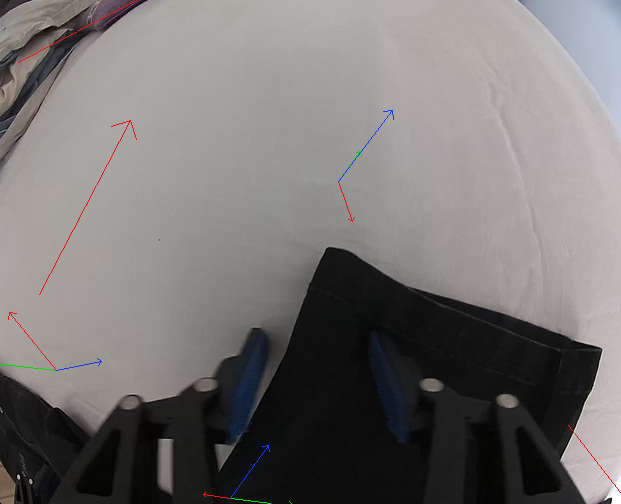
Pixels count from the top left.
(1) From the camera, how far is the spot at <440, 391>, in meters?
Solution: roughly 0.069 meters
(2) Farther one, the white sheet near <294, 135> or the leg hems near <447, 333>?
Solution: the white sheet
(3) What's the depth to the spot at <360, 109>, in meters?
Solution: roughly 0.145 meters
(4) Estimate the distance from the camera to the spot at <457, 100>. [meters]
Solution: roughly 0.140 meters
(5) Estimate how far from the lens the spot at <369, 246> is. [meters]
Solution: roughly 0.125 meters
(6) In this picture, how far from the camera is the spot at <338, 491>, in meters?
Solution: roughly 0.097 meters
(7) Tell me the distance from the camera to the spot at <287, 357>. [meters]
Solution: roughly 0.118 meters
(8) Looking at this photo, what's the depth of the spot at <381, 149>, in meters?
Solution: roughly 0.136 meters
